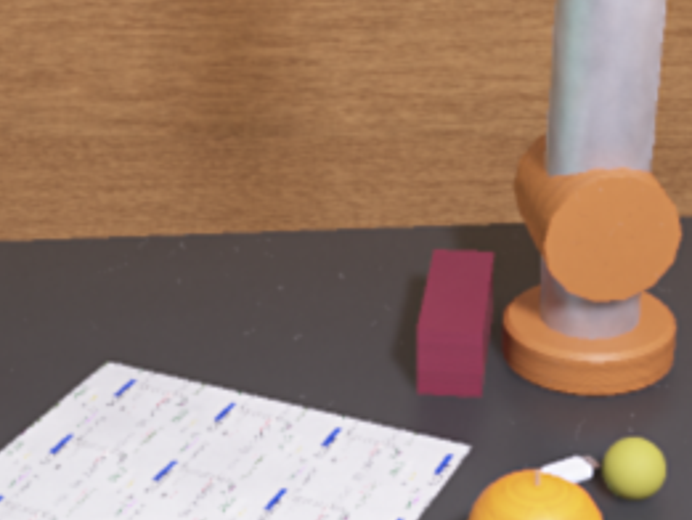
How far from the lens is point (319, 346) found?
1332 mm

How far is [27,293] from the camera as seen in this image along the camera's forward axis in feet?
4.666

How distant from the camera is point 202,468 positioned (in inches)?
46.39

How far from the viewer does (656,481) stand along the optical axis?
3.668ft

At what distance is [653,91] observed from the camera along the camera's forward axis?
1197 millimetres

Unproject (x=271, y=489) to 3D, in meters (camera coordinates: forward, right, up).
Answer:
(1.154, -0.050, -0.154)

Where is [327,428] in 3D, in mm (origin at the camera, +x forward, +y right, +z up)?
(1223, -13, -119)

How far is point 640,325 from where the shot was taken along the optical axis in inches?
50.41

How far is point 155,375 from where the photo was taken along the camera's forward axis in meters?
1.295

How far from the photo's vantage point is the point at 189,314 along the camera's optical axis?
4.538 feet

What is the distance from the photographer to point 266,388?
1275mm
